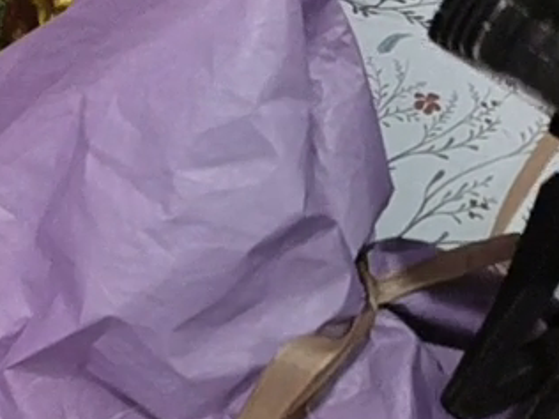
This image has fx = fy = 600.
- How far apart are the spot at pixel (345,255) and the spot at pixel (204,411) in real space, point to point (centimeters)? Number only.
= 5.1
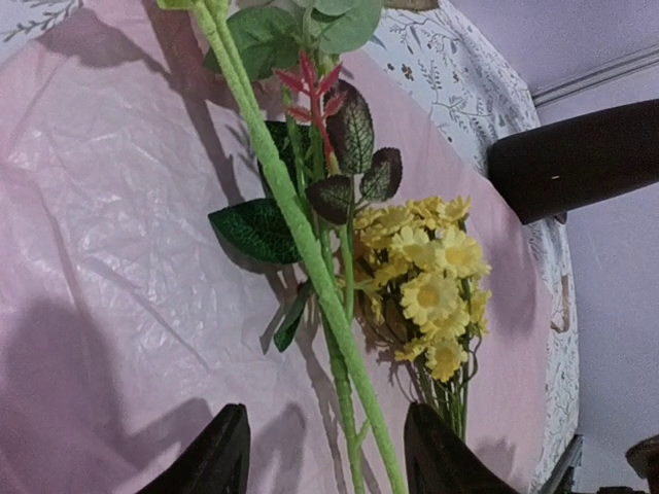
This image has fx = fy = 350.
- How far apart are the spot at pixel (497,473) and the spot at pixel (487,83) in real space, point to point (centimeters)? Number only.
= 45.7
